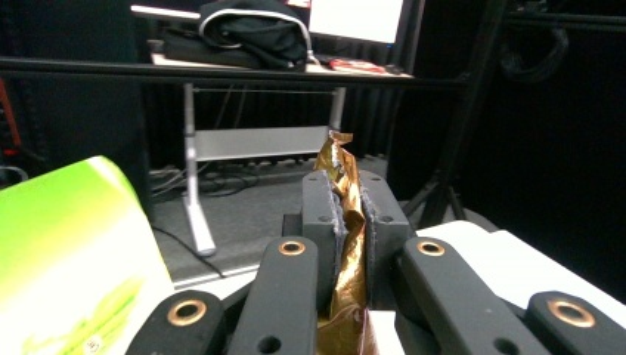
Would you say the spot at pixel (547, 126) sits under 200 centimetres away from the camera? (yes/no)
Yes.
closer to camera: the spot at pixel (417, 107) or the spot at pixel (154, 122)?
The spot at pixel (417, 107).
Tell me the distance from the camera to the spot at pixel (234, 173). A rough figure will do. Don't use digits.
One hundred ninety-three centimetres.
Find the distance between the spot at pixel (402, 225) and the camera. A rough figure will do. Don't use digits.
Eight centimetres.
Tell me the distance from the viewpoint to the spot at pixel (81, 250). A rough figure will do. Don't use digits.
Eleven centimetres.
